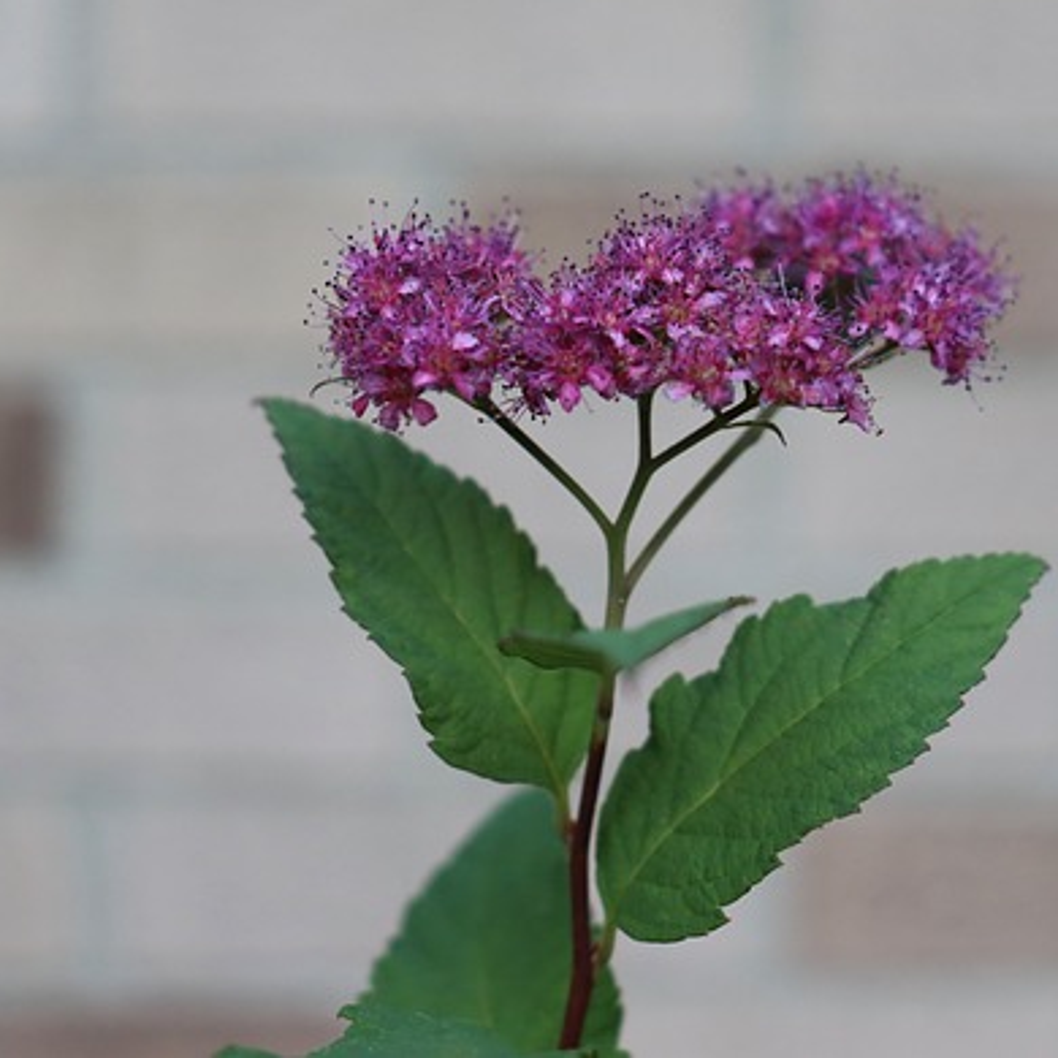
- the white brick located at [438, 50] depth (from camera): 97 cm.
